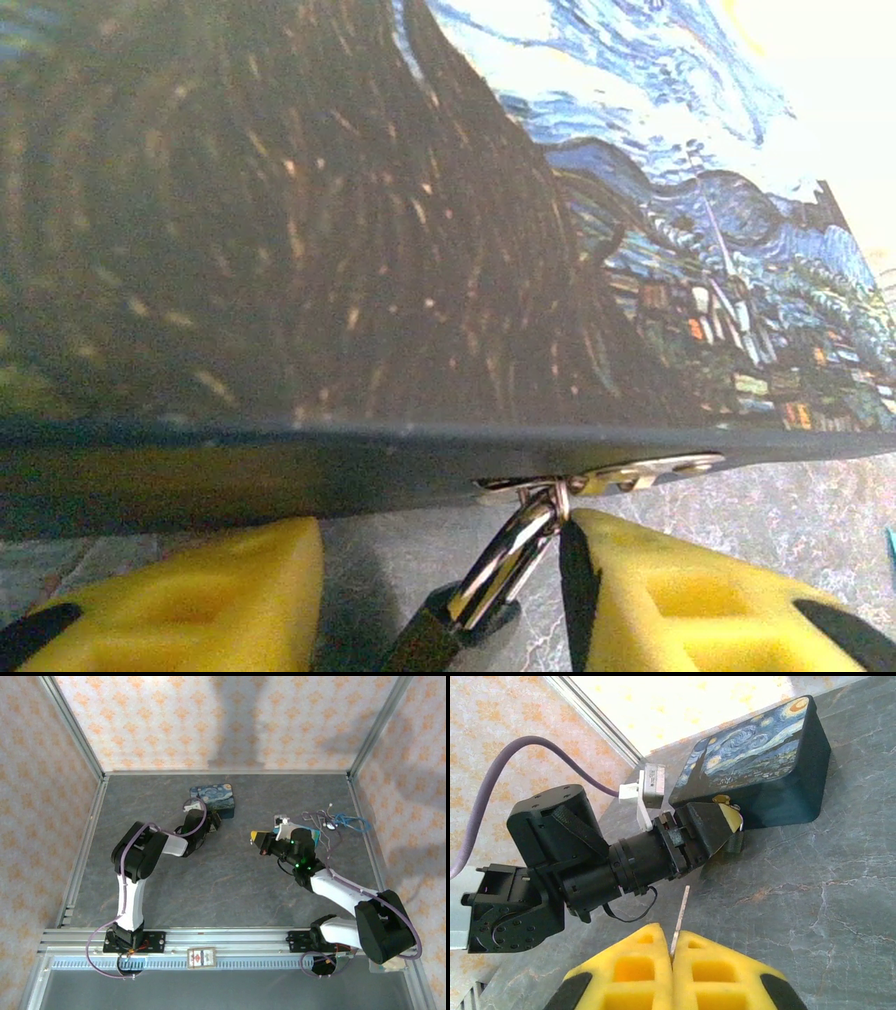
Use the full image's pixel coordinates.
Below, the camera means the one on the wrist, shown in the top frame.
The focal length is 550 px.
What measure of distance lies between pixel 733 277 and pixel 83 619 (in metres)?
0.101

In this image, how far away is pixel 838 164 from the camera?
1.455 ft

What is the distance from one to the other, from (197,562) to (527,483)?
48 mm

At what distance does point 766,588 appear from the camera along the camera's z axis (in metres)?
0.064

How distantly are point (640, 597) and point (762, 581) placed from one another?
0.051 feet

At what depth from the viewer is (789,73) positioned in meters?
0.359

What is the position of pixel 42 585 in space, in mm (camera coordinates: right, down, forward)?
(-57, 36, 78)

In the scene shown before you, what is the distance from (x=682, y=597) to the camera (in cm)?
7.1

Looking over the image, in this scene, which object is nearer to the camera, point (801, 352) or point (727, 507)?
point (801, 352)

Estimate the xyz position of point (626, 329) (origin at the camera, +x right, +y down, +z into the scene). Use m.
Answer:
(0.023, -0.001, 0.068)

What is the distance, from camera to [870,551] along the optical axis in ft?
0.784

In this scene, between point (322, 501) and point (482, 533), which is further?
point (482, 533)

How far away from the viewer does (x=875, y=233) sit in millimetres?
520

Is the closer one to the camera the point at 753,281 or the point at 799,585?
the point at 799,585

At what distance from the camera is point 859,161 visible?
0.445 metres

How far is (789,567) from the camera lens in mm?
196

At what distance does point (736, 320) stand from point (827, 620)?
42 mm
